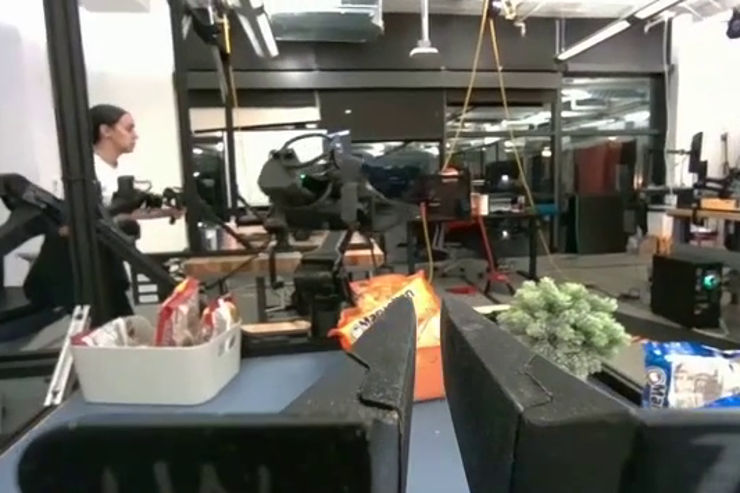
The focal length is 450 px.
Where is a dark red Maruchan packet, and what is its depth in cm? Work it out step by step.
Location: (178, 331)
Edges: (160, 311), (199, 311)
Span in the image = 199 - 160 = 39 px
Actual span ≈ 4.9 cm
Depth = focal length × actual span / span in the image = 450 × 4.9 / 39 = 56.5 cm
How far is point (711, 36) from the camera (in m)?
4.573
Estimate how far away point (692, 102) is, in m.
4.743
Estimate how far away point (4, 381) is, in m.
0.688
